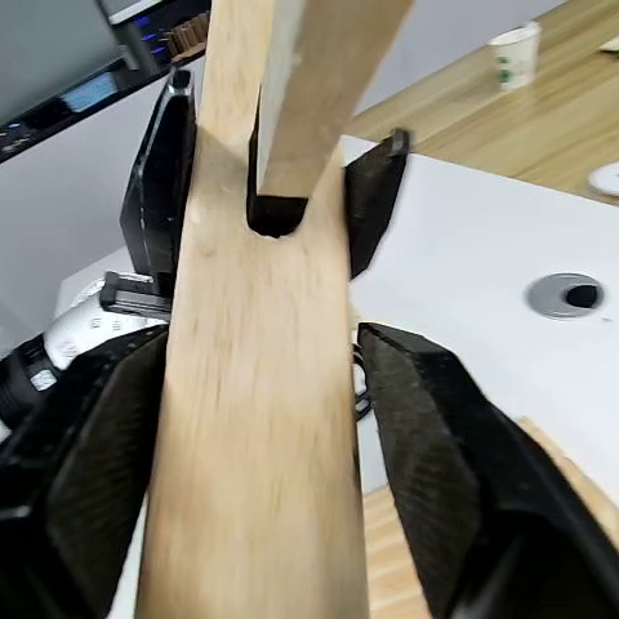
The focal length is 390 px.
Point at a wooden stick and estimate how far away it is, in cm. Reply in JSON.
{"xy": [330, 44], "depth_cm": 5.3}
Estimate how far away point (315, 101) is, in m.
0.062
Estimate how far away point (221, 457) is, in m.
0.077
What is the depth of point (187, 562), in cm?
7.0
